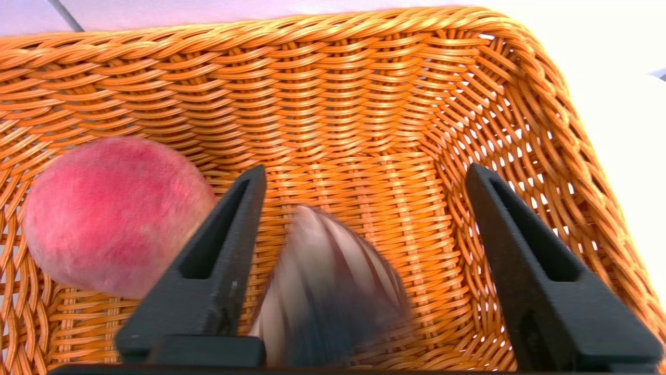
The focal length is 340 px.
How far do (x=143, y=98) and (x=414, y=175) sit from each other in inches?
6.01

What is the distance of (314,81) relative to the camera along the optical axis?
0.17 metres

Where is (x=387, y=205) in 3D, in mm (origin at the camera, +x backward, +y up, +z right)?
(-205, -10, 32)

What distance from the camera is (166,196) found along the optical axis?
132 mm

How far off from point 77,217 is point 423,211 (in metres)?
0.17

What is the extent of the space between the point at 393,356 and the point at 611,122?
0.25 metres

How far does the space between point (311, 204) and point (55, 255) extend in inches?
4.72

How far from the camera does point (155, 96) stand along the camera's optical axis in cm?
15.6

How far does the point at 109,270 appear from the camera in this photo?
12.3 centimetres

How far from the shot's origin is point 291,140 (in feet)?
0.64

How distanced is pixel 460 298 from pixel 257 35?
0.17m

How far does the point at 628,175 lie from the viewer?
0.832 feet

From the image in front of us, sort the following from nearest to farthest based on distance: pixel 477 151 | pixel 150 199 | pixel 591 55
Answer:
pixel 150 199 → pixel 477 151 → pixel 591 55

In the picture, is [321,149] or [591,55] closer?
[321,149]

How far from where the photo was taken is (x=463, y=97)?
0.600ft

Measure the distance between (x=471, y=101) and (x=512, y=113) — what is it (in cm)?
2.4

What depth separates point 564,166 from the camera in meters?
0.14

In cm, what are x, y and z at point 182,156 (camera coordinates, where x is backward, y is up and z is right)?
(-15.2, 1.5, -6.9)

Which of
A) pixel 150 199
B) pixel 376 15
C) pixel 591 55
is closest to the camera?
pixel 150 199

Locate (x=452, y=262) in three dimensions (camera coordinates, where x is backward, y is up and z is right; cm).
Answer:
(-19.6, -4.2, 6.8)

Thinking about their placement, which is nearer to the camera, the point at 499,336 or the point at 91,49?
the point at 91,49

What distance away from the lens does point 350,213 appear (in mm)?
202

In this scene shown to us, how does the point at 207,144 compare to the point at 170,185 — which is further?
the point at 207,144
